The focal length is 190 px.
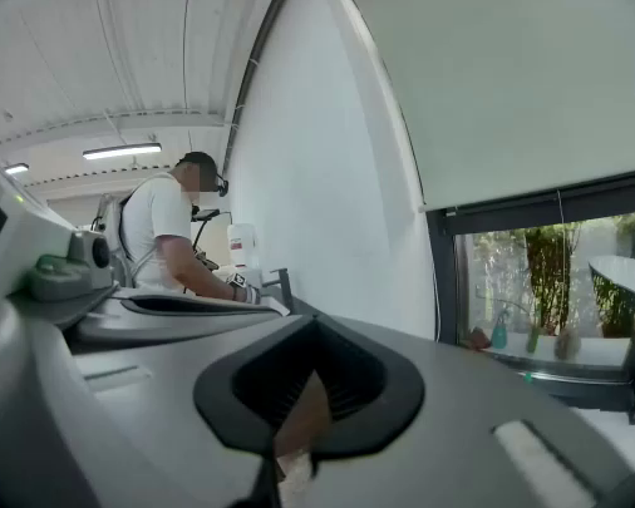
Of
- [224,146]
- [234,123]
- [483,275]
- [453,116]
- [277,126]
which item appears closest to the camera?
[453,116]

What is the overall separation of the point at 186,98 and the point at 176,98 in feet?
0.41

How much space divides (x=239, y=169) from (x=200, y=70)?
1.26 meters

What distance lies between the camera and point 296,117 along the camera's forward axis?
0.73 meters

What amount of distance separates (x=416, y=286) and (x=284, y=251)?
2.496 feet

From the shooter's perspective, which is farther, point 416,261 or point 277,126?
point 277,126

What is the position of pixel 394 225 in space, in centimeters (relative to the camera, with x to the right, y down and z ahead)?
(20.2, -7.2, 47.2)

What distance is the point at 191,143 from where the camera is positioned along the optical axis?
2.51 metres

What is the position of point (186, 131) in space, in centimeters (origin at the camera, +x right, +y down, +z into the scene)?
(-202.4, -181.0, 215.1)

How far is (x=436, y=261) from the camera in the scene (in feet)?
1.81

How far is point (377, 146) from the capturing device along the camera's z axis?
0.44 m

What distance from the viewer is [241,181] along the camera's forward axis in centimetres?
207.1

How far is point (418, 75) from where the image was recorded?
0.38m

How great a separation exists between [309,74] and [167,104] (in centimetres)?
232.8

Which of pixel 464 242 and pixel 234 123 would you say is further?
pixel 234 123

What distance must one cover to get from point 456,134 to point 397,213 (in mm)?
272

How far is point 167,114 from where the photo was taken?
5.527 feet

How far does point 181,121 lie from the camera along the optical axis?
179.5cm

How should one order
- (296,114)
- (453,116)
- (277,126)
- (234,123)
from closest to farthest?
(453,116) < (296,114) < (277,126) < (234,123)

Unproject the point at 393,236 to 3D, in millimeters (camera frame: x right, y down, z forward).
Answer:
(196, -42, 469)

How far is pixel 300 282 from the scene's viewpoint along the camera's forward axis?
972mm

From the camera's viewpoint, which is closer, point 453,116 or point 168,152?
point 453,116

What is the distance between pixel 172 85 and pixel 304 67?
196.7cm
